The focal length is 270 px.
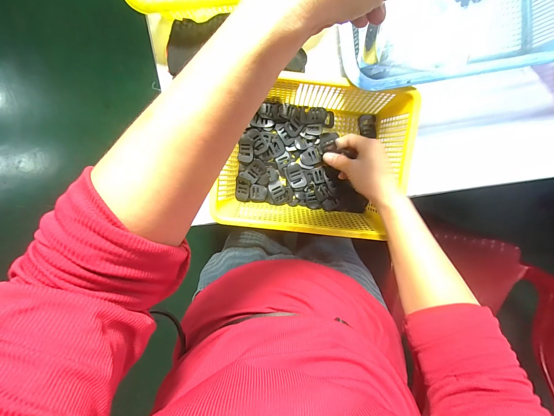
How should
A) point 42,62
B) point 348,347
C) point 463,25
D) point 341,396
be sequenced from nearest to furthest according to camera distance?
1. point 341,396
2. point 348,347
3. point 463,25
4. point 42,62

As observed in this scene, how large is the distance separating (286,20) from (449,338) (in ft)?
0.969

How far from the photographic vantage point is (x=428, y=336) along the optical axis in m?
0.275

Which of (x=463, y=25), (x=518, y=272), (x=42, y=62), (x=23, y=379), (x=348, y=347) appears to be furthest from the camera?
(x=42, y=62)

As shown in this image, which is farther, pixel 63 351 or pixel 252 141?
pixel 252 141

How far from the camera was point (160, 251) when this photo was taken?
0.539 ft

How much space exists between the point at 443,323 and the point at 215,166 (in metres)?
0.262

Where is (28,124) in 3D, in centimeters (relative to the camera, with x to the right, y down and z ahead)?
(-124.2, -41.6, 135.7)

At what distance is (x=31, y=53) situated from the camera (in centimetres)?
126.9

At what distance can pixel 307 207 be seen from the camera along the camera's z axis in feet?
1.501

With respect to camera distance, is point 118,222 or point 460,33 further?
point 460,33

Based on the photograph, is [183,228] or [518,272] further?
[518,272]

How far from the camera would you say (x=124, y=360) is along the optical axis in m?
0.169

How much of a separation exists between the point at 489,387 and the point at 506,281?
788mm

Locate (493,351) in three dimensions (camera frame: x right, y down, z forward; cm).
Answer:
(19.4, 12.8, 24.2)

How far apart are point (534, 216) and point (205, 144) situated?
6.147 feet

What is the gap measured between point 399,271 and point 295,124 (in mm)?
262

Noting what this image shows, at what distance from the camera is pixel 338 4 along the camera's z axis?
0.466 ft

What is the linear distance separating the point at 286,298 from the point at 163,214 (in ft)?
0.653

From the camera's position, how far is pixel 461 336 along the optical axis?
0.827 feet

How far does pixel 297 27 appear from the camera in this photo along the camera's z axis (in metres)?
0.138

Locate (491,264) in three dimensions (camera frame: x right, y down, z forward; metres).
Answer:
(0.652, 0.170, 0.825)

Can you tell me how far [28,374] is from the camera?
0.376 ft
